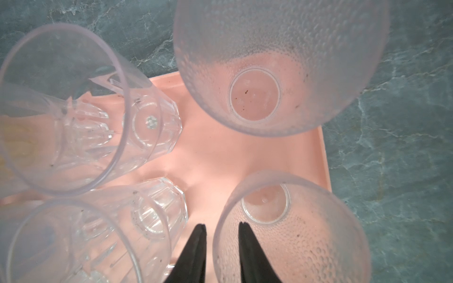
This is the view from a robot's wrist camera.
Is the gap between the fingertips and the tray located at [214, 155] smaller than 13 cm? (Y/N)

Y.

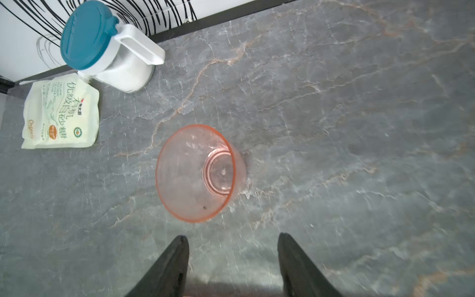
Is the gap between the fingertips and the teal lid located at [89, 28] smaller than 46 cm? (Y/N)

Y.

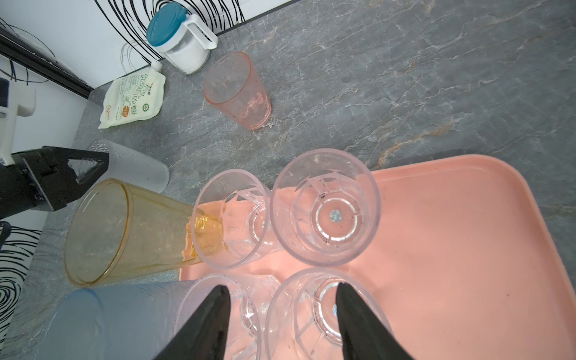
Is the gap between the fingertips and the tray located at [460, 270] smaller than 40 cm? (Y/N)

Y.

